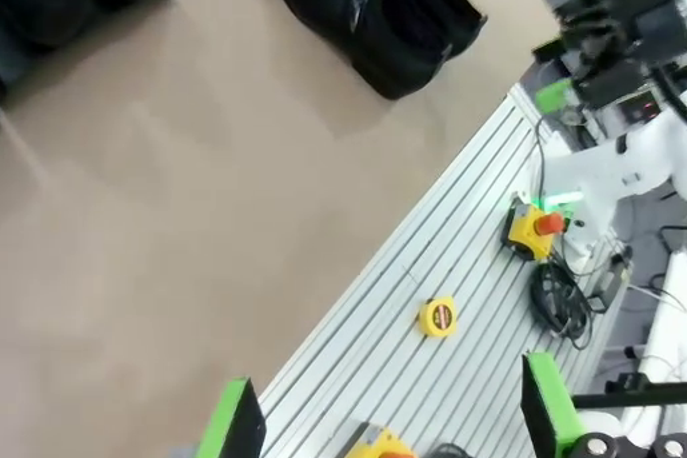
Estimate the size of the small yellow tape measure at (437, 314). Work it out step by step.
Physical size ≈ 5.8 cm
Opposite edges: (437, 298), (437, 337)
Apparent size = 337 − 298 = 39 px
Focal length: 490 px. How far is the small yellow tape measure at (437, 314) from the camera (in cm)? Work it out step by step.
Depth = focal length × physical size / apparent size = 490 × 5.8 / 39 = 72.9 cm
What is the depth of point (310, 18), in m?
0.531
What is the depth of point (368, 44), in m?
0.523
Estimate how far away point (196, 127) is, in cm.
44.7
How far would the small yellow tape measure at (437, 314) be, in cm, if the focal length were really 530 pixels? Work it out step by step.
Depth = focal length × physical size / apparent size = 530 × 5.8 / 39 = 78.8 cm
